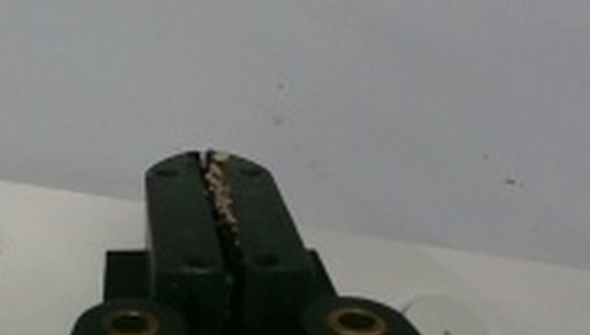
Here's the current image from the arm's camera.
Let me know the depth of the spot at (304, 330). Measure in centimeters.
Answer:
7.1
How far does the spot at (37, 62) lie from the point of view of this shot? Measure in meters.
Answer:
0.177
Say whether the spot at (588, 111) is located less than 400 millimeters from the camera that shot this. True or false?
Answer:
true
